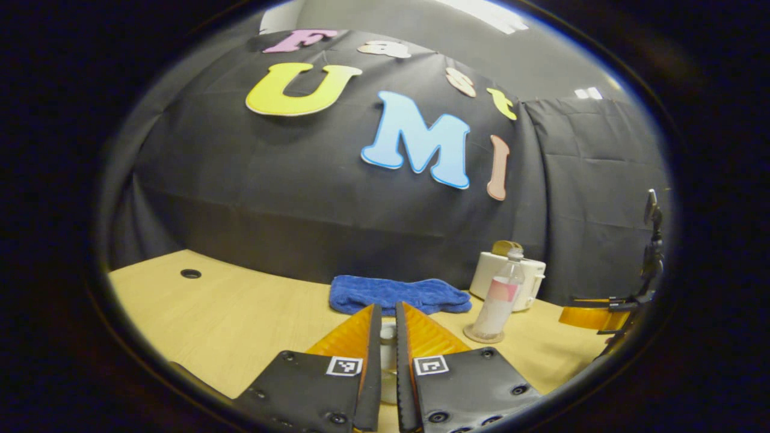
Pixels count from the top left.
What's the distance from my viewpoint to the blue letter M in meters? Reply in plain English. Estimated at 0.523 m.
